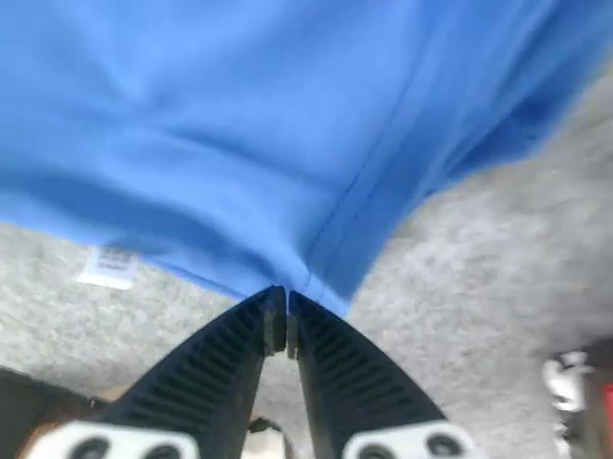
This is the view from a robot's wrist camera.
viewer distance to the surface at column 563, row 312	18.6 centimeters.
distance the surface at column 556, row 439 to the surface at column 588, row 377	8.9 centimeters.
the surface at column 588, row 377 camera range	18.2 centimeters.
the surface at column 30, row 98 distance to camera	14.7 centimeters.
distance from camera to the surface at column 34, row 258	19.4 centimeters.
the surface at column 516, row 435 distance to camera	24.8 centimeters.
